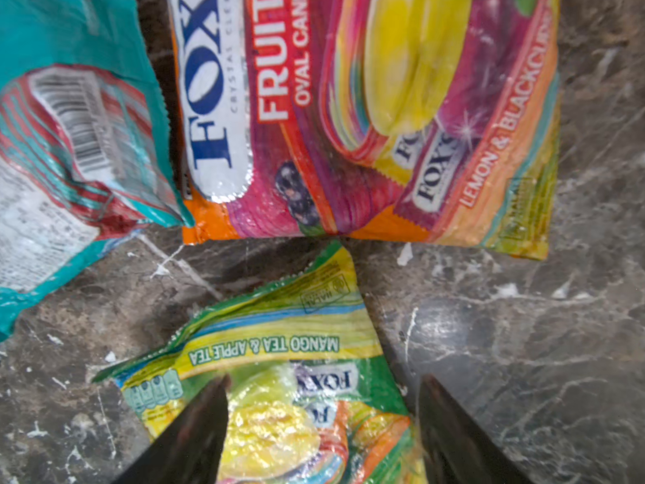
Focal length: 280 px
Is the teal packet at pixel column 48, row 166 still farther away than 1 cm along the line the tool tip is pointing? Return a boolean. True
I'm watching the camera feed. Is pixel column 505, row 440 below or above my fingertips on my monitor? Below
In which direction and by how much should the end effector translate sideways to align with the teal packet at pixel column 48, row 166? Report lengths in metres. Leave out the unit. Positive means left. +0.095
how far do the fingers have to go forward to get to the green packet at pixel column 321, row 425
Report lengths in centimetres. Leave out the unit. 0.9
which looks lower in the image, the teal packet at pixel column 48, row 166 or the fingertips The fingertips
